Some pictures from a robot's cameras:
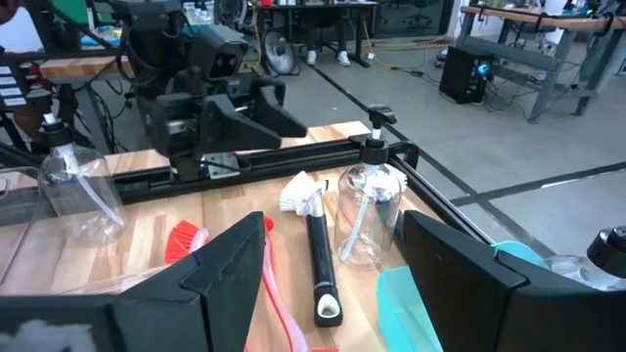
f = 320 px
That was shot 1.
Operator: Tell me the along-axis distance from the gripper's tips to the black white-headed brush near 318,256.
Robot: 23.5 cm
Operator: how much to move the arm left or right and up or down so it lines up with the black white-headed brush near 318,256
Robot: left 0.3 cm / down 17.8 cm
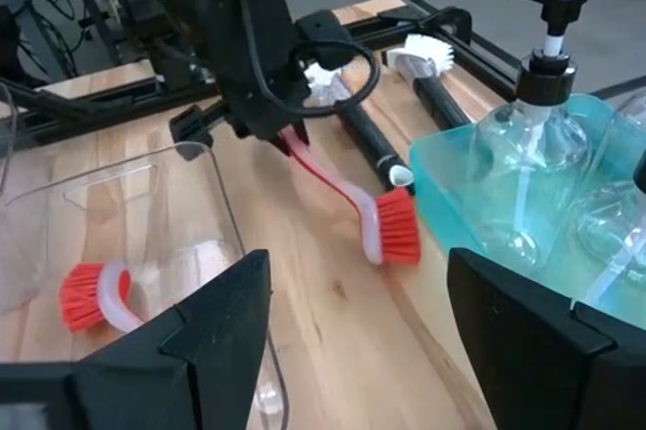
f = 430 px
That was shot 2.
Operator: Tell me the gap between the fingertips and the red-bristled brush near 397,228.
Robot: 24.8 cm
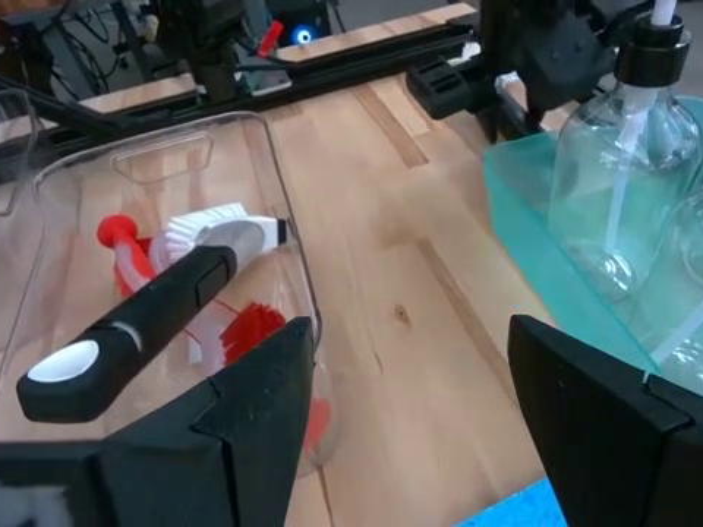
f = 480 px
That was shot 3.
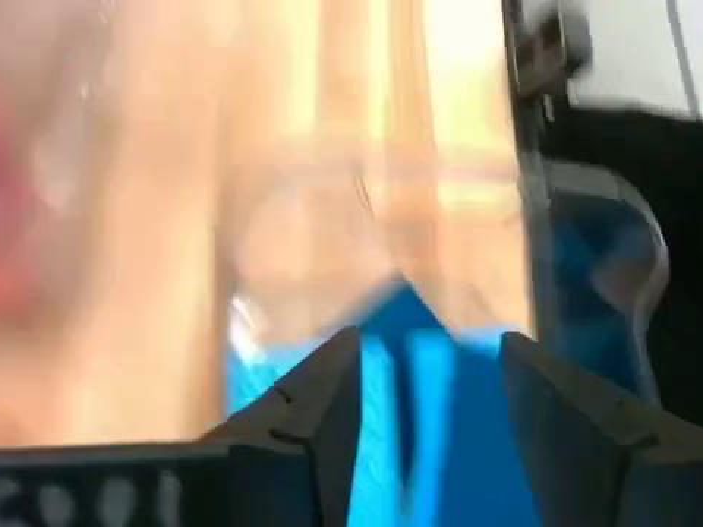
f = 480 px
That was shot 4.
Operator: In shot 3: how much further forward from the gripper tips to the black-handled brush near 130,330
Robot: 11.0 cm
